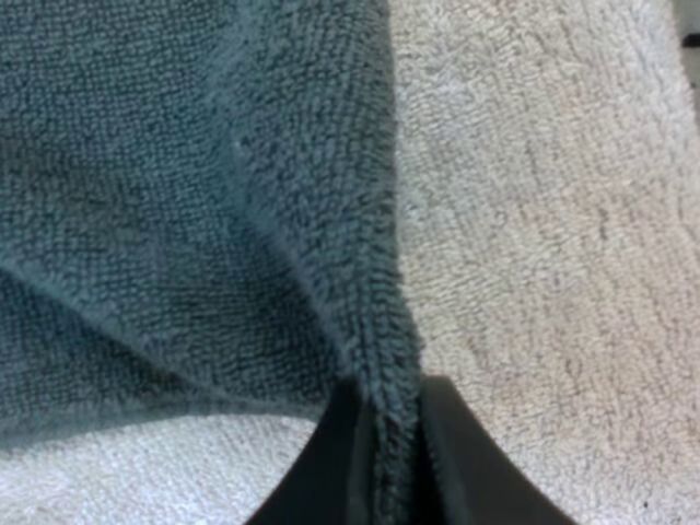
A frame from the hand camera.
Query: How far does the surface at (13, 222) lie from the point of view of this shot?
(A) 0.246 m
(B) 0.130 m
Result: B
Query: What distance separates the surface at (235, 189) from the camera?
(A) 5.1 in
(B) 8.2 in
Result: A
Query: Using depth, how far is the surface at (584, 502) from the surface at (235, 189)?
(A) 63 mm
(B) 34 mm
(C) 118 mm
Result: C
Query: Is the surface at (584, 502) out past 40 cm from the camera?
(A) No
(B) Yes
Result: A
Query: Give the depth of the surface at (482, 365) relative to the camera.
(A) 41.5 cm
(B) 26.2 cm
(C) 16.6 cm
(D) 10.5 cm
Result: C
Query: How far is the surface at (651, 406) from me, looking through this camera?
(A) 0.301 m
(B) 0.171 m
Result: B
